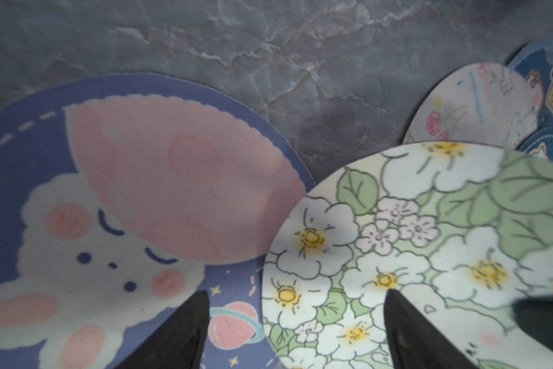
the blue bunny coaster near 81,241 left-right relation to gripper - left
vertical TCP jog to the blue bunny coaster near 81,241 in wrist frame - up: 0.021 meters
TCP advance needed to reach the blue bunny coaster near 81,241 - 0.014 meters
